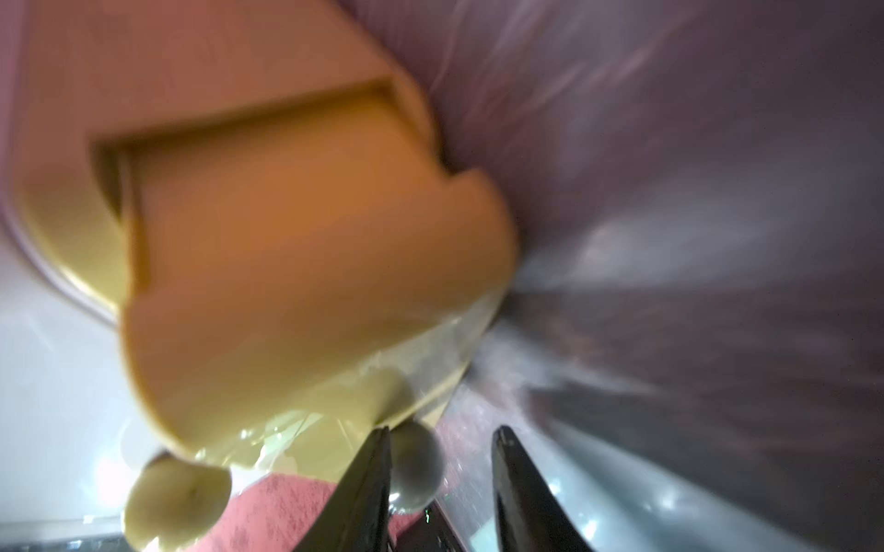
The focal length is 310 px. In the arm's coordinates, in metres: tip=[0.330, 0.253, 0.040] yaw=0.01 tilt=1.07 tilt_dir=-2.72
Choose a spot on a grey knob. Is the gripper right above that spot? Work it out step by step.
Grey knob: pixel (415, 465)
Spot straight below the gripper: (438, 446)
Gap right in the image ~ -0.001 m
Gap up in the image ~ -0.005 m
Image right, in the arm's axes = (cos(yaw), sin(yaw)) = (cos(0.01), sin(0.01)) = (1.000, 0.010)
Image up, in the arm's axes = (-sin(yaw), cos(yaw)) = (-0.010, 1.000)
Move = gap right * image right + gap up * image up = -0.001 * (1.000, 0.010) + (-0.005) * (-0.010, 1.000) = (-0.001, -0.005) m
New position = tip + move = (0.330, 0.253) + (-0.001, -0.005) = (0.329, 0.248) m
Length of the move = sqrt((-0.001)**2 + (-0.005)**2) = 0.005 m
Lined up (within 0.02 m)? 0.005 < 0.02, so yes
